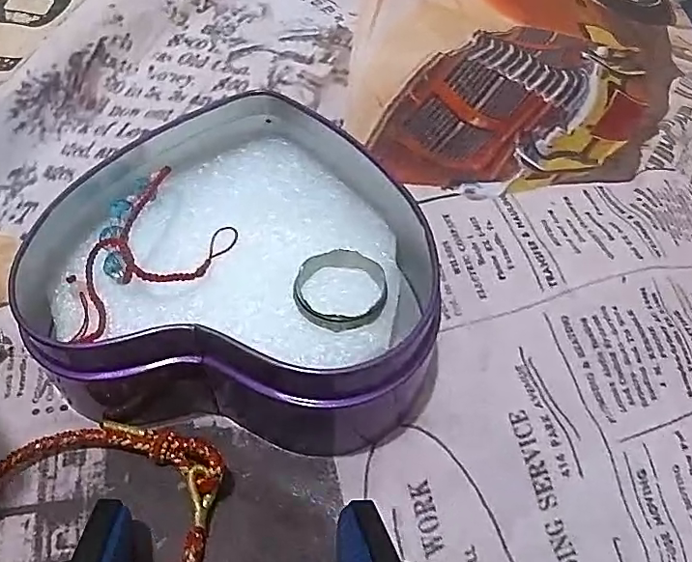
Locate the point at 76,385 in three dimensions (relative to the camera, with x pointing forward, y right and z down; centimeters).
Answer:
(12.4, -6.1, 2.3)

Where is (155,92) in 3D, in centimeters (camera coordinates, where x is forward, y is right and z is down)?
(20.3, -6.6, -7.1)

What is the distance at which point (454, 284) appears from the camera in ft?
0.56

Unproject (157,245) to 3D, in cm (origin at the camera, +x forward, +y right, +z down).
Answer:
(14.7, -4.8, -1.0)

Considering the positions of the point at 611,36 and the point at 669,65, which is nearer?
the point at 669,65

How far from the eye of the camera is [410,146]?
0.699 ft

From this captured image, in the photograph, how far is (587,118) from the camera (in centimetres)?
24.9

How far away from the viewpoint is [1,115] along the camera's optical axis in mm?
180

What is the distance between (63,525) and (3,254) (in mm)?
95

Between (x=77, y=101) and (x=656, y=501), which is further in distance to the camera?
(x=77, y=101)

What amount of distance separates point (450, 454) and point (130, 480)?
0.246 feet

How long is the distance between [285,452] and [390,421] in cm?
2.6

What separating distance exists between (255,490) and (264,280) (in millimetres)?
49

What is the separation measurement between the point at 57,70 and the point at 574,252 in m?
0.19

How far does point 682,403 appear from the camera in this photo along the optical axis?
0.481 ft

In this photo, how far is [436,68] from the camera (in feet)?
0.75

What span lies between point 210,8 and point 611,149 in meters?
0.18

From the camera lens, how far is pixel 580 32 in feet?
1.22

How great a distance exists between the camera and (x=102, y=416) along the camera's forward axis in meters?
0.13

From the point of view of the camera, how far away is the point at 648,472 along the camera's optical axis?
0.13 metres

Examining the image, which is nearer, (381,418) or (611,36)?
(381,418)

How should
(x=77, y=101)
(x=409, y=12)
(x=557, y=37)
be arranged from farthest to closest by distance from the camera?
(x=557, y=37)
(x=409, y=12)
(x=77, y=101)

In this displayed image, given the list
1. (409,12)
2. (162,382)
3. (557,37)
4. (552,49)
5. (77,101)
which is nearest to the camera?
(162,382)
